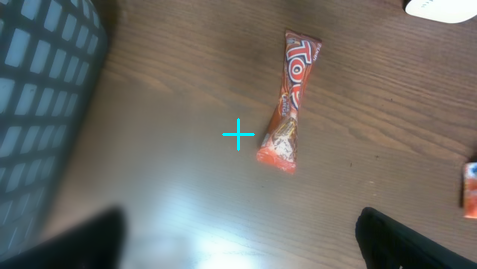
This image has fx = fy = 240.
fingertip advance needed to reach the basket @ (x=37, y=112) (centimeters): 13
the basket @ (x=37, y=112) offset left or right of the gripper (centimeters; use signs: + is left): 18
